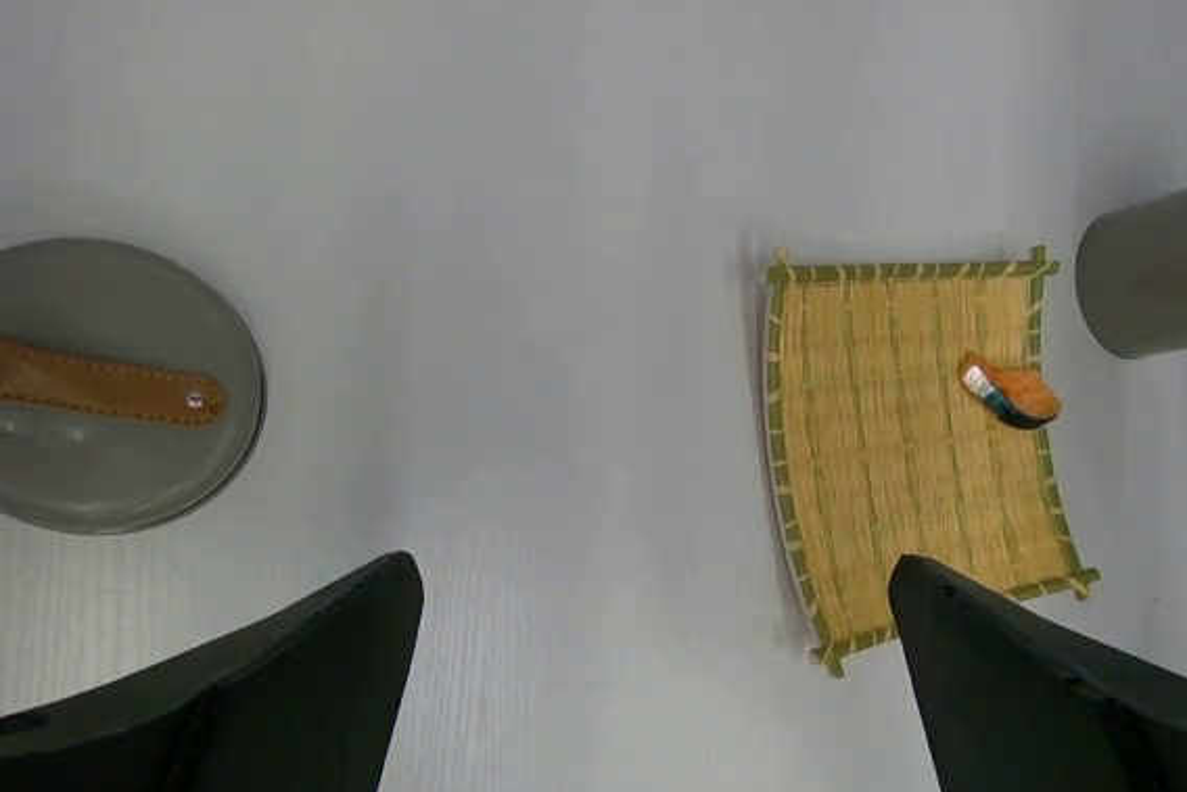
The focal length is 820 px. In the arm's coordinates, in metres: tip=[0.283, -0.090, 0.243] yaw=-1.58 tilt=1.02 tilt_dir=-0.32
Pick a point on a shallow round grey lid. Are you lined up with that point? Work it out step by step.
Shallow round grey lid: at (80, 473)
Spot straight below the gripper: (428, 551)
Error right in the image: about -0.126 m
Error up in the image: about 0.027 m
Image right, in the arm's axes = (cos(yaw), sin(yaw)) = (cos(-1.58), sin(-1.58)) = (-0.009, -1.000)
Image up, in the arm's axes = (-sin(yaw), cos(yaw)) = (1.000, -0.009)
Move = error right * image right + error up * image up = -0.126 * (-0.009, -1.000) + 0.027 * (1.000, -0.009) = (0.028, 0.126) m
New position = tip + move = (0.283, -0.090) + (0.028, 0.126) = (0.311, 0.036) m
Length of the move = sqrt(0.028^2 + 0.126^2) = 0.129 m
Lined up (within 0.02 m)? 0.129 >= 0.02, so no
